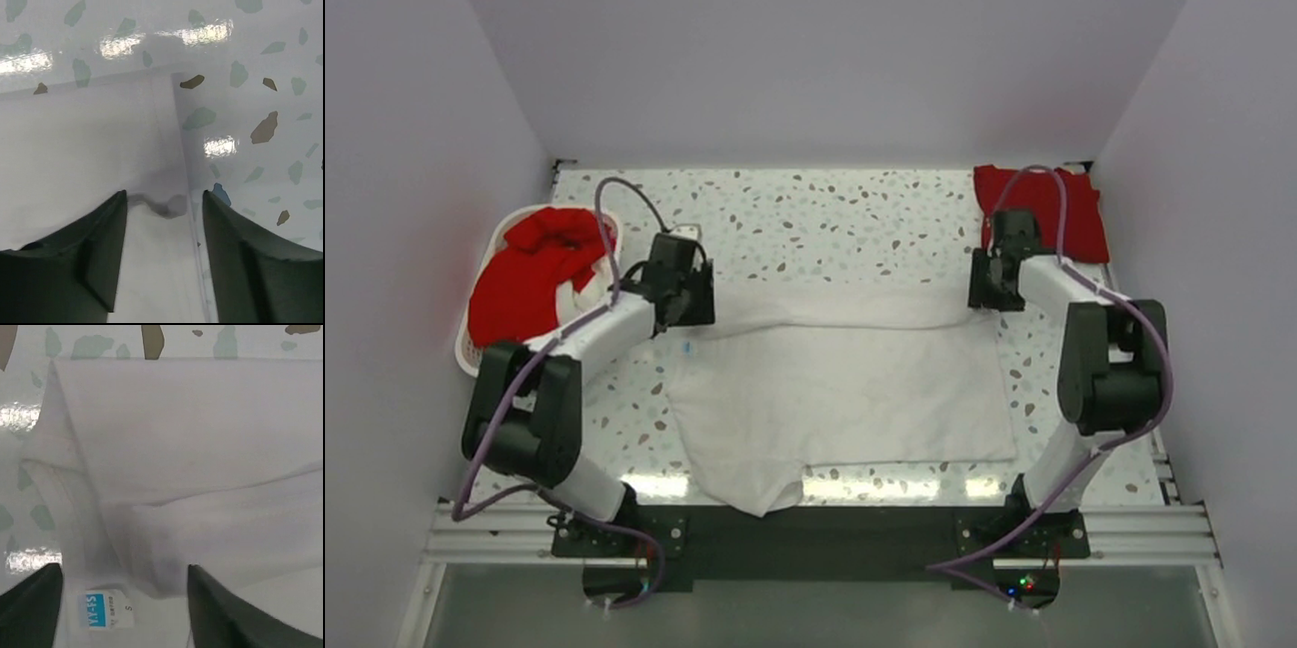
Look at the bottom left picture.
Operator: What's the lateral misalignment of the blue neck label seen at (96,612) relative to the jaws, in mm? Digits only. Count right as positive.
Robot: -18
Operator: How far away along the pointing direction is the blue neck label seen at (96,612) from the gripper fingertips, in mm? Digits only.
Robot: 12
